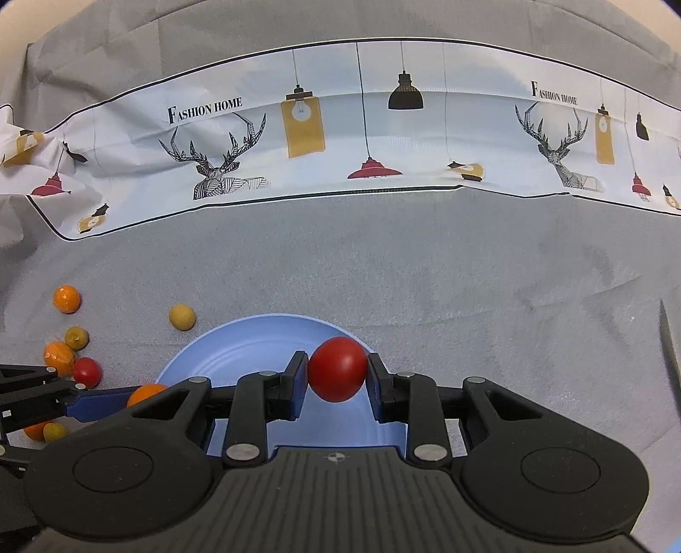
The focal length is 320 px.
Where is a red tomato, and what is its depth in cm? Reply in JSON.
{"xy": [336, 368], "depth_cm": 13.3}
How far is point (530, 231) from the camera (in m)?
0.352
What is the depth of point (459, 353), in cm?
25.5
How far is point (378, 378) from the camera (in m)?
0.107
